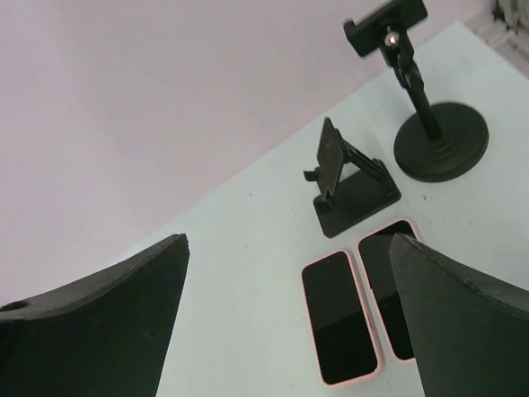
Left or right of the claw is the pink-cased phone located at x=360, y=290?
Right.

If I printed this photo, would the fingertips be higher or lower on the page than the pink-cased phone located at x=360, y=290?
Higher.

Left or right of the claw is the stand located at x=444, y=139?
Right.

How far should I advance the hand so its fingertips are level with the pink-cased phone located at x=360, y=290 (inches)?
Approximately 3.9 in.

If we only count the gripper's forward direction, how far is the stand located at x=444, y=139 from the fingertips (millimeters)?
Approximately 244 mm.

